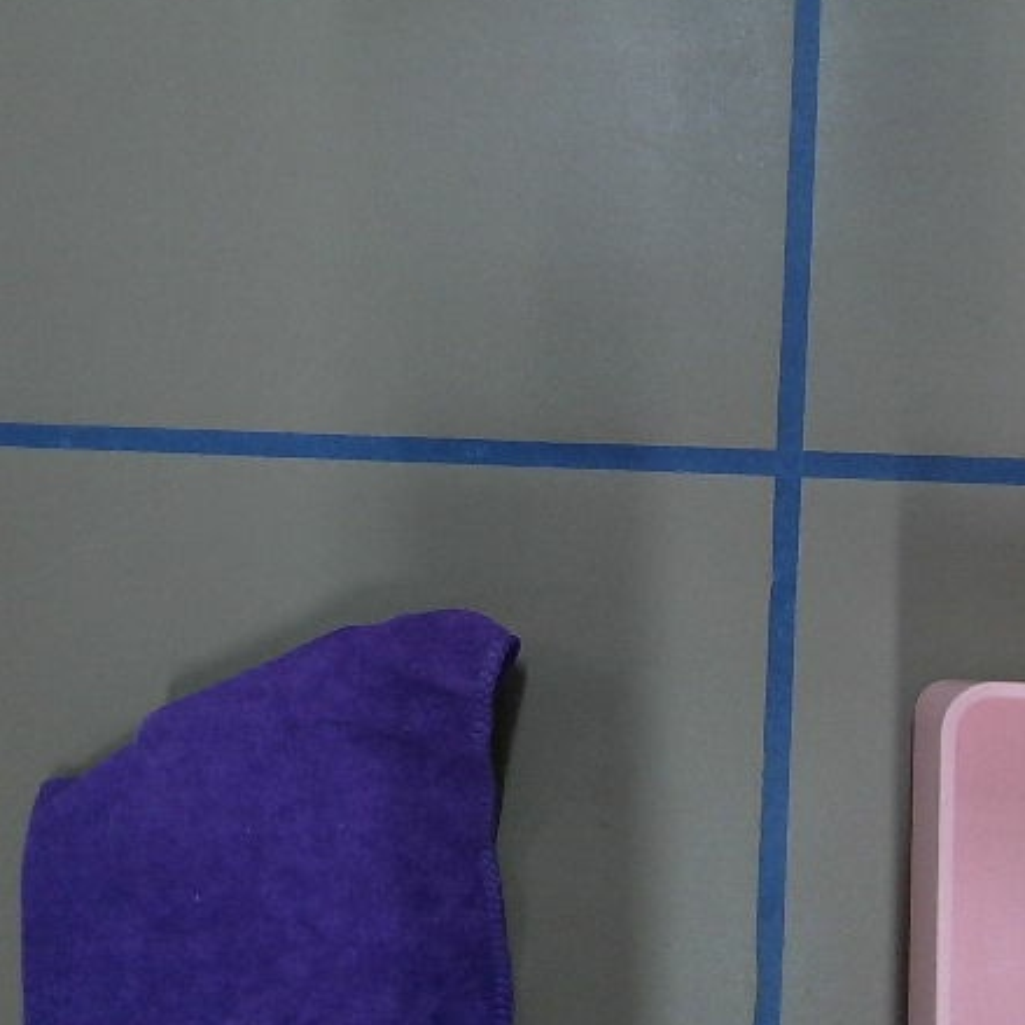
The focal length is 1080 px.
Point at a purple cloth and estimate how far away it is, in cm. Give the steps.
Pixel: (267, 874)
Endpoints: (31, 830), (493, 830)
Span in the image = 493 - 31 = 462 px
Real span: about 18.1 cm
Depth = focal length * real span / span in the image = 1080 * 18.1 / 462 = 42.3 cm
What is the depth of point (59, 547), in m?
0.436
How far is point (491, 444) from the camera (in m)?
0.422
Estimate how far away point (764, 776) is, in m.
0.402
